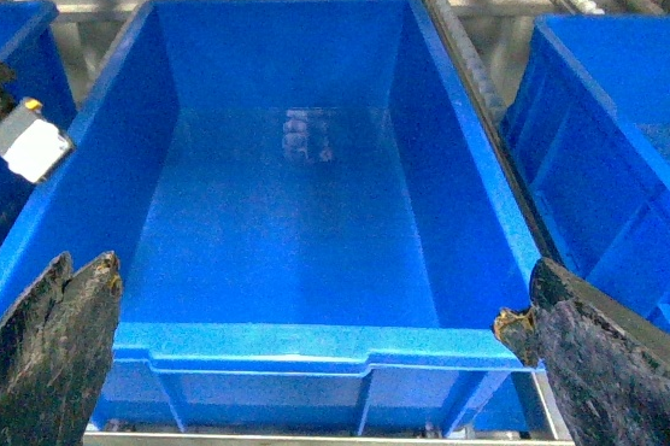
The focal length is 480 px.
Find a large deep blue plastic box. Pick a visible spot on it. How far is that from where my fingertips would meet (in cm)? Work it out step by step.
Where the fingertips would meet: at (322, 270), depth ≈ 10.0 cm
Large deep blue plastic box: at (282, 165), depth ≈ 65.1 cm
Forward = object depth − fingertip depth = 65.1 − 10.0 = 55.1 cm
Right of the fingertips ≈ -1.1 cm
Down from the fingertips ≈ -1.8 cm
Distance = √(forward² + right² + down²) = √(55.1² + (-1.1)² + (-1.8)²) = 55.1 cm
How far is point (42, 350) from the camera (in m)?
0.074
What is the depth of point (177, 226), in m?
0.571
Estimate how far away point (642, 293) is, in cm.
37.2
